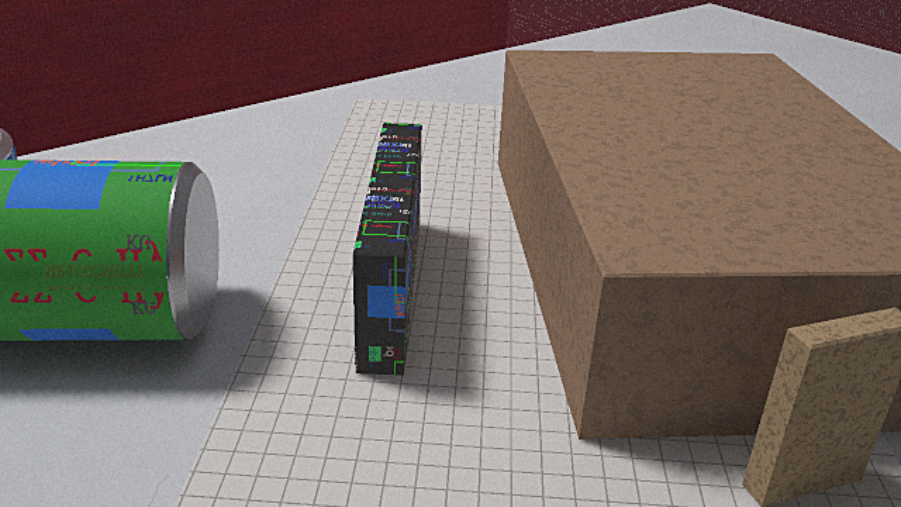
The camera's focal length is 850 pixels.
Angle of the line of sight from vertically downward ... 59 degrees
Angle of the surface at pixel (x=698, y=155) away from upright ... 90 degrees
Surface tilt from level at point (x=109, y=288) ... 82 degrees
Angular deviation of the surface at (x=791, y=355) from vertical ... 0 degrees
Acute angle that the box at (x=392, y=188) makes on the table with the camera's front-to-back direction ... 0 degrees
